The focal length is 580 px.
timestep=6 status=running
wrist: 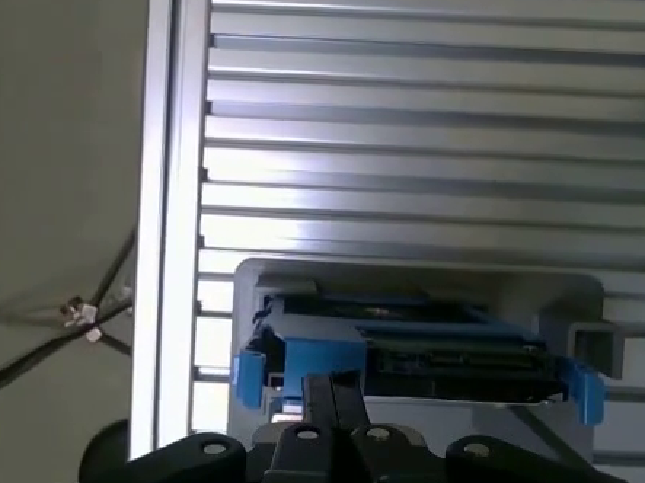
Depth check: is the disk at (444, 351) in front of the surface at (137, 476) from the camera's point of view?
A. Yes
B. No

B. No

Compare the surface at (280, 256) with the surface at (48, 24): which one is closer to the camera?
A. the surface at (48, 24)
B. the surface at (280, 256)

B. the surface at (280, 256)

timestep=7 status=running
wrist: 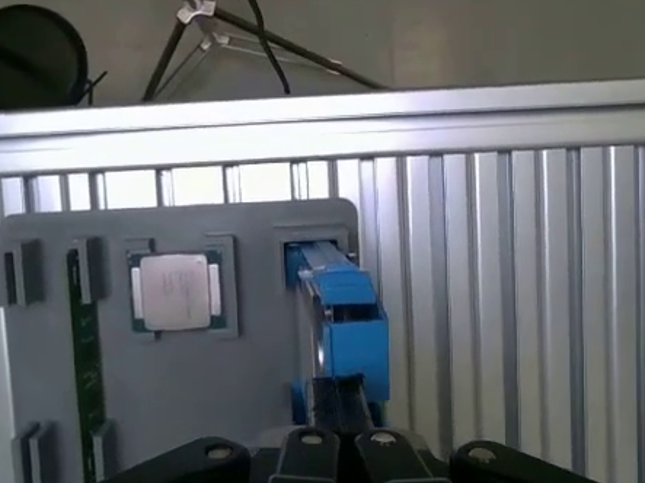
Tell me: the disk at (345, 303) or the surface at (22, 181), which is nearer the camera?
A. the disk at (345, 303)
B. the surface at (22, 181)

A. the disk at (345, 303)

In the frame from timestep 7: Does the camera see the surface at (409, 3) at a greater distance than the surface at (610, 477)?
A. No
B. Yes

B. Yes

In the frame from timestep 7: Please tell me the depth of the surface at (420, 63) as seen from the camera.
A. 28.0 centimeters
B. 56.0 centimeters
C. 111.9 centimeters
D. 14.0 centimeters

C. 111.9 centimeters

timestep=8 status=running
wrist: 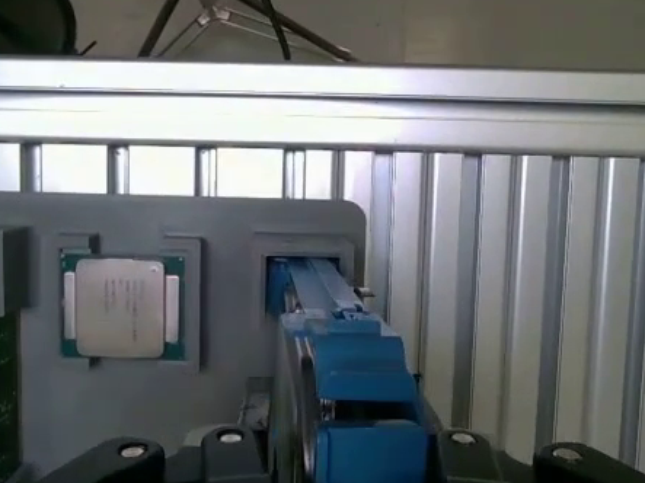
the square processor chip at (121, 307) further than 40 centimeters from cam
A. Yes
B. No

B. No

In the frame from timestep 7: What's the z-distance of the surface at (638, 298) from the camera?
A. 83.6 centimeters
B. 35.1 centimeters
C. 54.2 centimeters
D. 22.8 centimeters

B. 35.1 centimeters

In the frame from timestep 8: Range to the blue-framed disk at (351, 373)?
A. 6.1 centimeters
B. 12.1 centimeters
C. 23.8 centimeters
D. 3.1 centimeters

B. 12.1 centimeters

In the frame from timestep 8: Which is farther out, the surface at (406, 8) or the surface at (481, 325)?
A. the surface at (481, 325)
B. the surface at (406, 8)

B. the surface at (406, 8)

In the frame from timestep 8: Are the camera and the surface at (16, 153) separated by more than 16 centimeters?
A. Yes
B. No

A. Yes

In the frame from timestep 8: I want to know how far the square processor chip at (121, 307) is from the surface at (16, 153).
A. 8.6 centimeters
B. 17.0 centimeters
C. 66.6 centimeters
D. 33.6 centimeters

A. 8.6 centimeters

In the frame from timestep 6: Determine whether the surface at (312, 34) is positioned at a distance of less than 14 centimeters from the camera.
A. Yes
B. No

B. No

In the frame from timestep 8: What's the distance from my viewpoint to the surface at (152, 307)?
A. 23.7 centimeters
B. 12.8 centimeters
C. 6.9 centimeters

A. 23.7 centimeters

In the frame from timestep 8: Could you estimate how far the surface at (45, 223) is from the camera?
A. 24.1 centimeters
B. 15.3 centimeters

A. 24.1 centimeters

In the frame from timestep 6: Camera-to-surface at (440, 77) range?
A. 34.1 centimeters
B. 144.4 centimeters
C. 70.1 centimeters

A. 34.1 centimeters

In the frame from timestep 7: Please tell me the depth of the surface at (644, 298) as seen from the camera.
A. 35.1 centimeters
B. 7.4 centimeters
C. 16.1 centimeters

A. 35.1 centimeters

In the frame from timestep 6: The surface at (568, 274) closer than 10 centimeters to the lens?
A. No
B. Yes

A. No

